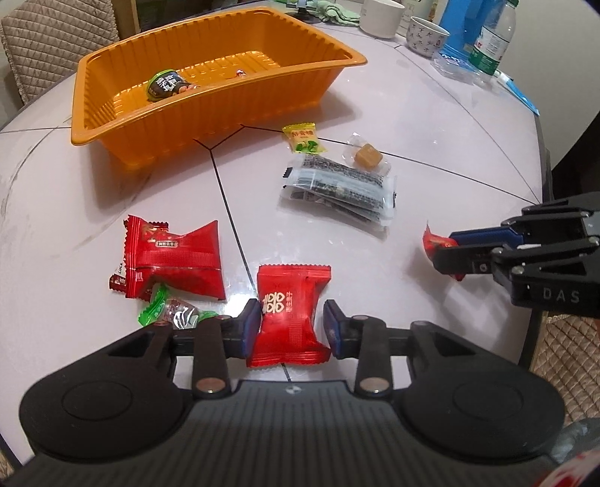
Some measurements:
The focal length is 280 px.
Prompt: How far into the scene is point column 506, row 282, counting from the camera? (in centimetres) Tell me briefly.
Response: In this image, the depth of point column 506, row 282 is roughly 12.0 centimetres.

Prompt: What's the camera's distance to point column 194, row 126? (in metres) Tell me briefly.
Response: In camera coordinates, point column 194, row 126 has a depth of 0.220 metres.

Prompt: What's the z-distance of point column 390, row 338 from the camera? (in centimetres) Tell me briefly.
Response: Point column 390, row 338 is at a depth of 9.0 centimetres.

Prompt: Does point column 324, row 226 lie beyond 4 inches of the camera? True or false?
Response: True.

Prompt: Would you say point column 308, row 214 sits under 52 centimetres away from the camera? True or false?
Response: True.

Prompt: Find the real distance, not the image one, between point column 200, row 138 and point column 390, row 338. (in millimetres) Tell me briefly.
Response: distance from point column 200, row 138 to point column 390, row 338 is roughly 236 millimetres

